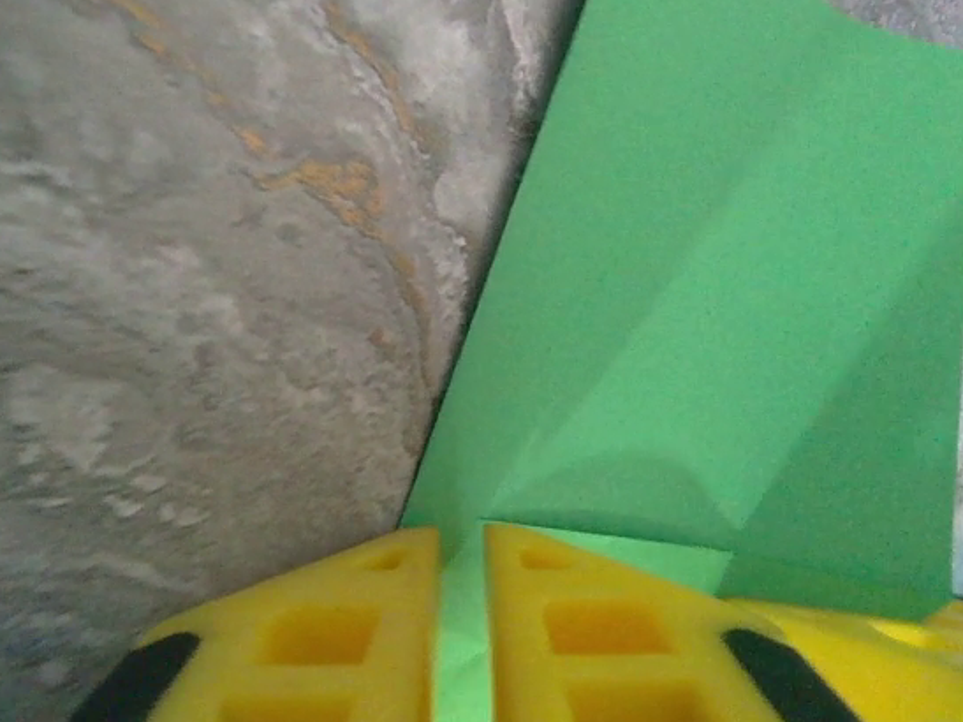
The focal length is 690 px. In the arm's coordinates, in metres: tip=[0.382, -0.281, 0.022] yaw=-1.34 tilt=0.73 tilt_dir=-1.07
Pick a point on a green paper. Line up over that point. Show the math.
Green paper: at (710, 360)
Where the gripper would land: (446, 556)
Error right in the image ~ 0.060 m
Error up in the image ~ 0.015 m
Image right, in the arm's axes = (cos(yaw), sin(yaw)) = (cos(-1.34), sin(-1.34)) = (0.229, -0.973)
Image up, in the arm's axes = (-sin(yaw), cos(yaw)) = (0.973, 0.229)
Move = error right * image right + error up * image up = 0.060 * (0.229, -0.973) + 0.015 * (0.973, 0.229) = (0.028, -0.055) m
New position = tip + move = (0.382, -0.281) + (0.028, -0.055) = (0.410, -0.336) m
Length of the move = sqrt(0.028**2 + (-0.055)**2) = 0.062 m
Lined up before moving (within 0.02 m)? 0.062 >= 0.02, so no
